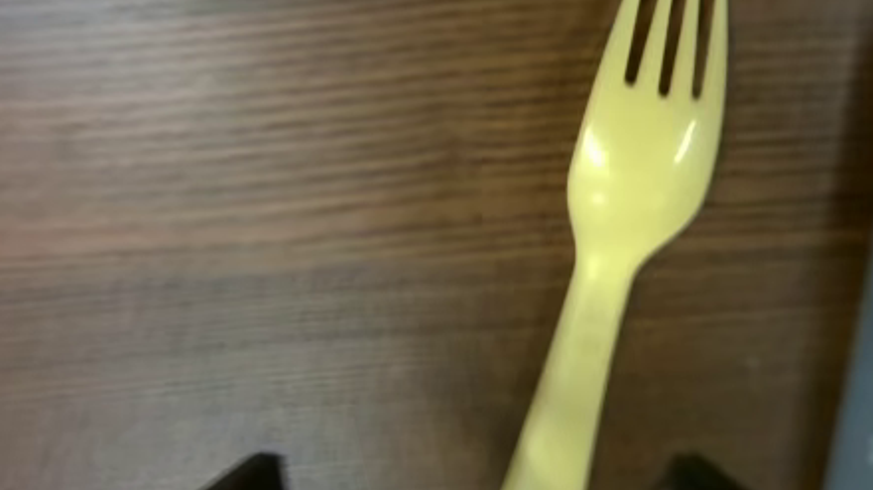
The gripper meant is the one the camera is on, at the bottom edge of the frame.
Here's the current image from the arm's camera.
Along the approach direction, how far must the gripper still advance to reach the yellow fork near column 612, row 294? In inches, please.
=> Roughly 1.6 in.
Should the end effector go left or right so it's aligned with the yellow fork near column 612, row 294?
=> For the yellow fork near column 612, row 294, it's right.
